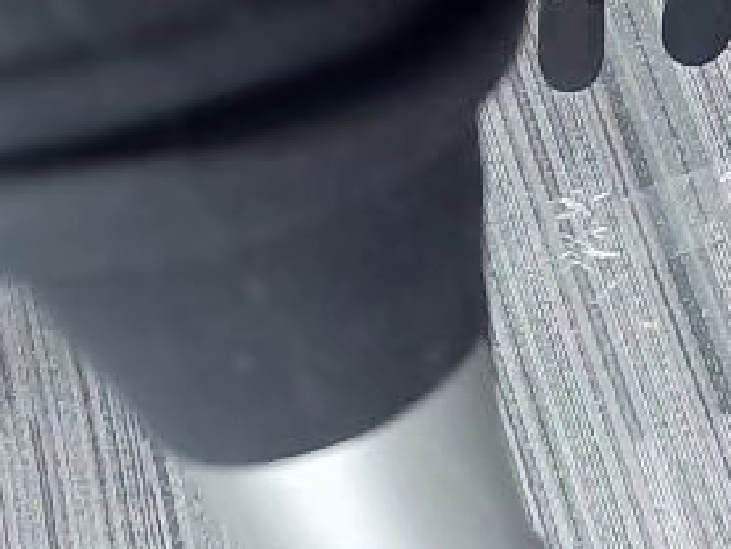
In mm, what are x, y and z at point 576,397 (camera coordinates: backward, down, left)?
(-584, 91, -156)

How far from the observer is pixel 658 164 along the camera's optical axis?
56.4cm

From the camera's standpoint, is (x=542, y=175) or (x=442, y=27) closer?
(x=442, y=27)

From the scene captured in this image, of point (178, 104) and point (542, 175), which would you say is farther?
point (542, 175)

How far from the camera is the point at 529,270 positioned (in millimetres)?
604

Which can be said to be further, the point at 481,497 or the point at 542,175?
the point at 542,175

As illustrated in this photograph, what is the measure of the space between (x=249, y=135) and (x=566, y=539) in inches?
23.40

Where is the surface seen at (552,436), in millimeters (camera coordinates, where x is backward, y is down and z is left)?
(-590, 121, -140)

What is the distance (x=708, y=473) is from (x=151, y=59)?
0.578 meters

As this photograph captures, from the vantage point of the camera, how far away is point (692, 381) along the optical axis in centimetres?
54.9

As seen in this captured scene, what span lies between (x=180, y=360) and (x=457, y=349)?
17 mm

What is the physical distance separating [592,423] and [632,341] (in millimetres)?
67

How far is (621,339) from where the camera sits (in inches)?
22.48

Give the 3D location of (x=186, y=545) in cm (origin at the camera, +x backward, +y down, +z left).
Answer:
(-71.2, 22.8, 14.9)

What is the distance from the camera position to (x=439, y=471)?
0.053 meters

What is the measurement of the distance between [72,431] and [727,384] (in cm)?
57.0

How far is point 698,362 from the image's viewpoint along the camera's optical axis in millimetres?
547

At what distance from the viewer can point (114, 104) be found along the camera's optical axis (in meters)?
0.046

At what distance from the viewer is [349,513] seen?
53 millimetres

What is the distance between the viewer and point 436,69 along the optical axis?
48mm
